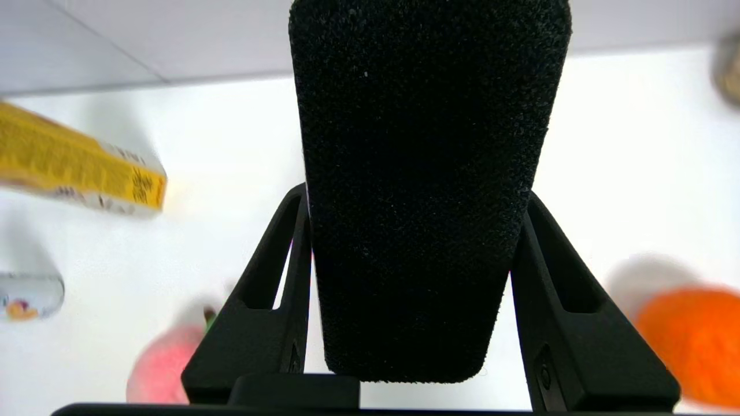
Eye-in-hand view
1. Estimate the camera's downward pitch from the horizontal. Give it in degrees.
70 degrees.
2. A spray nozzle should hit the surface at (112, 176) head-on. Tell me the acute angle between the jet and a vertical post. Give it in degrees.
86 degrees.
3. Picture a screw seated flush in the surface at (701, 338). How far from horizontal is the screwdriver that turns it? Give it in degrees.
75 degrees.
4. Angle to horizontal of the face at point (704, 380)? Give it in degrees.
30 degrees.
